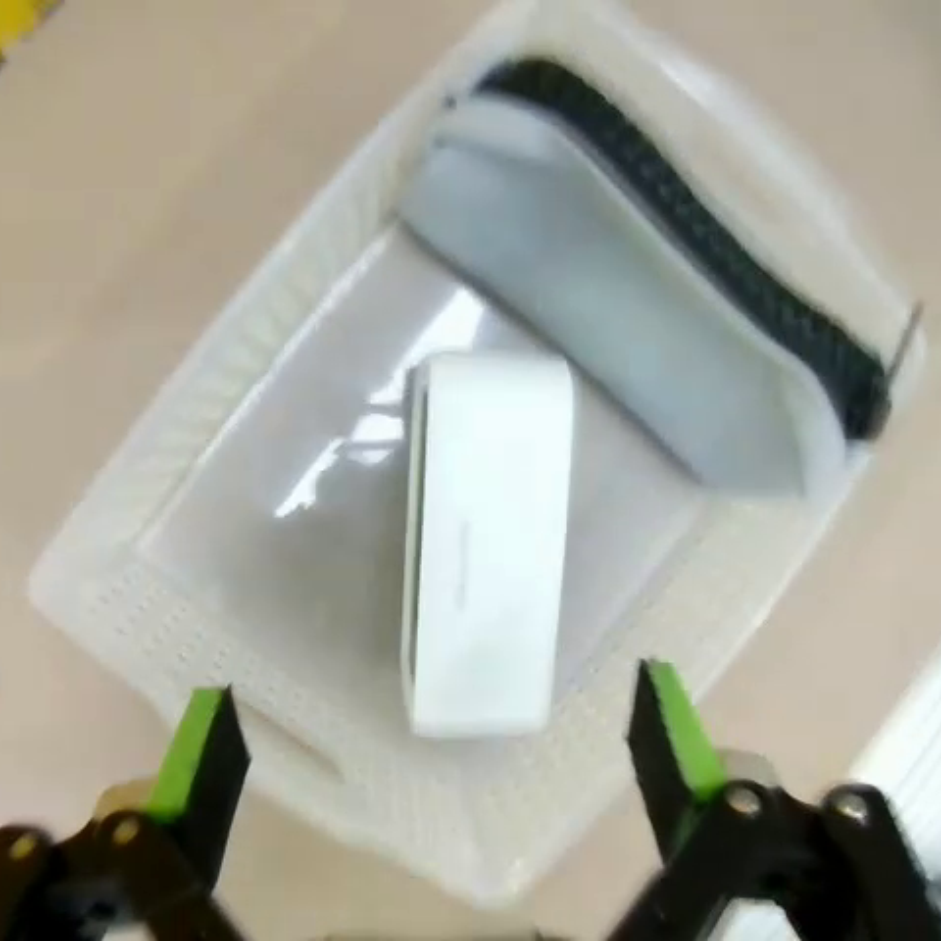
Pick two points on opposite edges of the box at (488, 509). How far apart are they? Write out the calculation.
Actual size ~ 13.9 cm
Edges: (484, 736), (491, 352)
Size in pixels = sqrt((491 - 484)**2 + (736 - 352)**2) = 384 px
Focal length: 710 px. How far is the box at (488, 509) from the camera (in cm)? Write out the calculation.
Depth = focal length * actual size / size in pixels = 710 * 13.9 / 384 = 25.7 cm
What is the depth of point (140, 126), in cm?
28.0
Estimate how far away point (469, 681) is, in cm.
24.7
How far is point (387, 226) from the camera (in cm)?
28.8
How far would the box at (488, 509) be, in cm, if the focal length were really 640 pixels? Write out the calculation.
Depth = focal length * actual size / size in pixels = 640 * 13.9 / 384 = 23.2 cm
